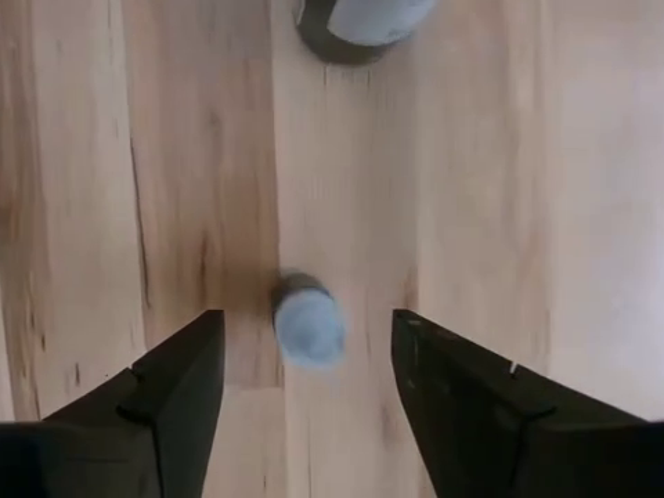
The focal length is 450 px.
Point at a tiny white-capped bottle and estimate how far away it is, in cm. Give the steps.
Location: (307, 317)
Opposite edges: (274, 320), (343, 320)
Span in pixels = 343 - 274 = 69 px
Real span ≈ 1.7 cm
Distance from the camera = focal length · real span / span in pixels = 450 · 1.7 / 69 = 11.1 cm
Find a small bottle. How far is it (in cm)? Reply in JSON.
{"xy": [350, 28], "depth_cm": 10.8}
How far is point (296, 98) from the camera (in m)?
0.14
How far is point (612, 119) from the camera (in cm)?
14.0
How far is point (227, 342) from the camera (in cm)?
14.3
